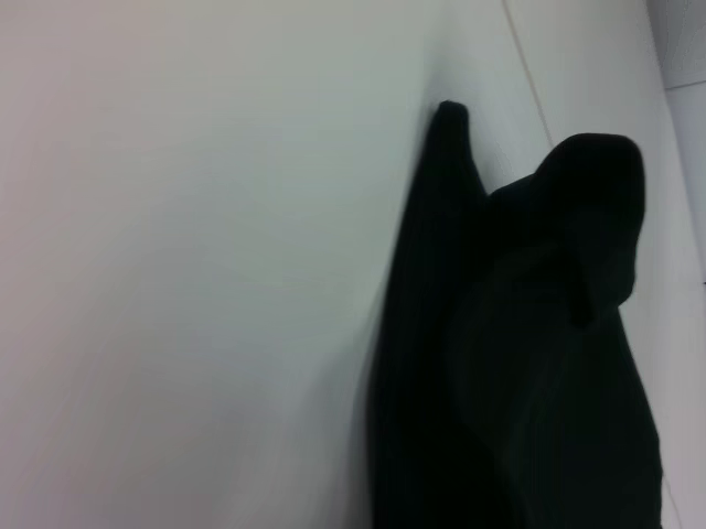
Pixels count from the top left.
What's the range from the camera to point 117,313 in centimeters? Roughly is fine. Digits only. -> 12
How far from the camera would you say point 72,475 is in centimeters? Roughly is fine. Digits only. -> 11
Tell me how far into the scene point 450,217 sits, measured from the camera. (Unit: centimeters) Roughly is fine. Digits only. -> 24
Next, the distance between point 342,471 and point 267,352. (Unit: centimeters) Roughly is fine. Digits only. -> 4
